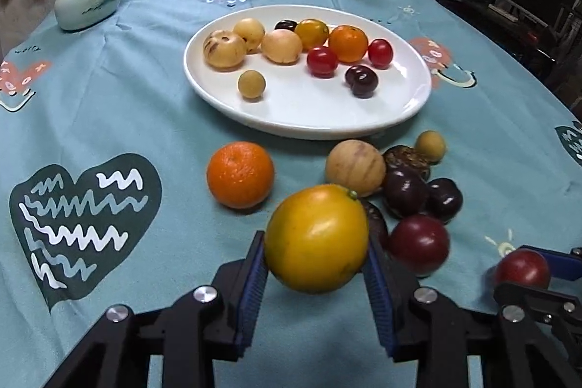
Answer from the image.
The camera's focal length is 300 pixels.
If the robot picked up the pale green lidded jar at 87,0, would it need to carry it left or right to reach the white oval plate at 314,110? right
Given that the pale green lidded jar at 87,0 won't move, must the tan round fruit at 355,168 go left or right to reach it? left
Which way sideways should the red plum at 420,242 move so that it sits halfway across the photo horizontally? left
